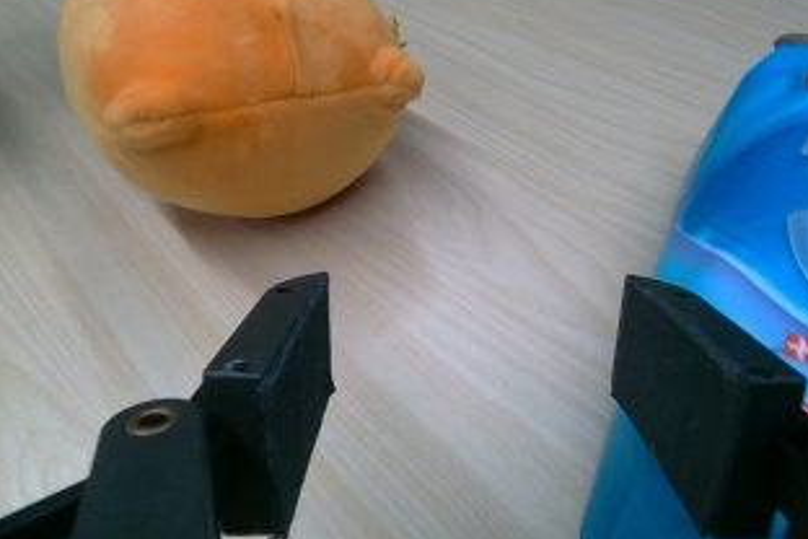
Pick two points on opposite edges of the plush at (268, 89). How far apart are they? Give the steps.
Physical size ≈ 12.4 cm
Edges: (66, 89), (420, 89)
Size in the image = 420 - 66 = 354 px
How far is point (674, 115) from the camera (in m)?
0.300
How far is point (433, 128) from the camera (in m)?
0.297
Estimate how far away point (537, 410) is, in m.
0.183
